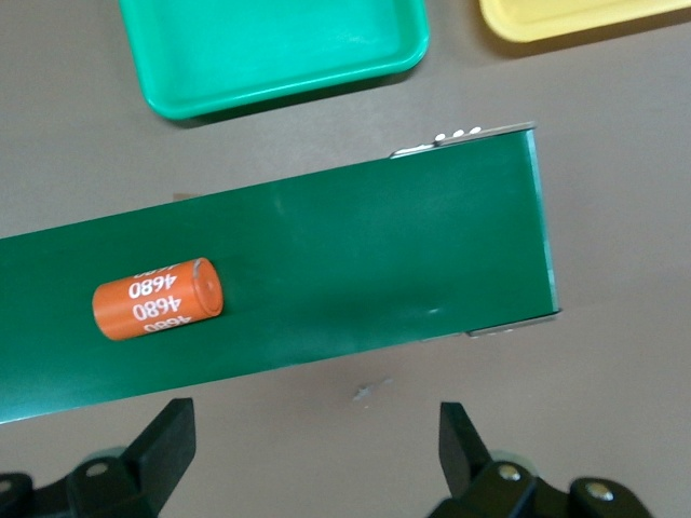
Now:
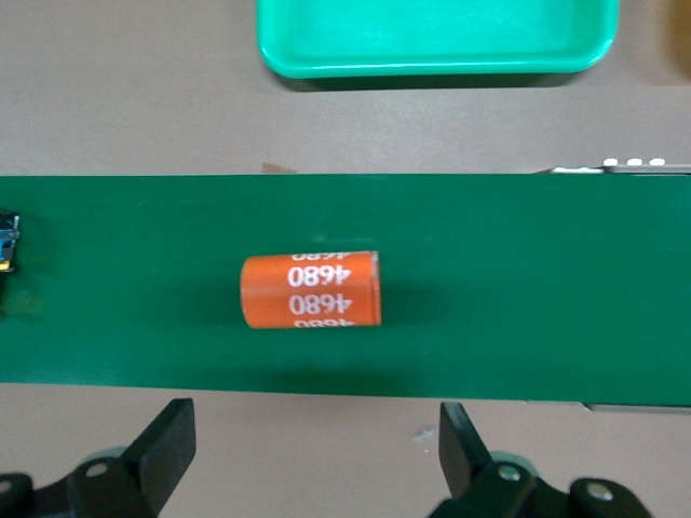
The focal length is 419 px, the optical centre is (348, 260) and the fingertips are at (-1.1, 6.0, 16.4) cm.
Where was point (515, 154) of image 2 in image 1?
[380, 144]
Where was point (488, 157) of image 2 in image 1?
[358, 150]
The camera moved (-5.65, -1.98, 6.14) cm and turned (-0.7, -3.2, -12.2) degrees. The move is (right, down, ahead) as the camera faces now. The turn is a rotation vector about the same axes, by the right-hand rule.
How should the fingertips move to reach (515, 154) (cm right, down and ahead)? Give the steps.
Same point in image 1: (380, 144)
Lens distortion: small
Without the rotation = (380, 144) rotated by (0.7, 3.2, 12.2) degrees = (428, 150)
Shift in x = 428 − 515 = -87 px
Pixels from centre = 428 − 348 = 80 px
Depth = (focal length × move right − pixels from centre × move ahead) ÷ shift = (419 × (-5.65) − 80 × 6.14) ÷ (-87) = (-2367.35 − 491.2) ÷ (-87) = -2858.55 ÷ (-87) = 32.9 cm
Right of the camera = (x − centre x) × depth ÷ focal length = (515 − 348) × 32.9 ÷ 419 = 13.1 cm
Down from the camera = (y − centre y) × depth ÷ focal length = (154 − 260) × 32.9 ÷ 419 = -8.3 cm
From the fingertips = (right, down, depth) − fingertips = (13.1, -8.3, 32.9) − (-1.1, 6.0, 16.4) = (14.2, -14.3, 16.5) cm
Would the fingertips close on that exact spot? no
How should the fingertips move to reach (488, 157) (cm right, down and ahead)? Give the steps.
Same point in image 1: (358, 150)
Lens distortion: small
Without the rotation = (358, 150) rotated by (0.7, 3.2, 12.2) degrees = (405, 151)
Shift in x = 405 − 488 = -83 px
Pixels from centre = 405 − 348 = 57 px
Depth = (focal length × move right − pixels from centre × move ahead) ÷ shift = (419 × (-5.65) − 57 × 6.14) ÷ (-83) = (-2367.35 − 349.98) ÷ (-83) = -2717.33 ÷ (-83) = 32.7 cm
Right of the camera = (x − centre x) × depth ÷ focal length = (488 − 348) × 32.7 ÷ 419 = 10.9 cm
Down from the camera = (y − centre y) × depth ÷ focal length = (157 − 260) × 32.7 ÷ 419 = -8.0 cm
From the fingertips = (right, down, depth) − fingertips = (10.9, -8.0, 32.7) − (-1.1, 6.0, 16.4) = (12.0, -14.0, 16.3) cm
Would the fingertips close on that exact spot? no
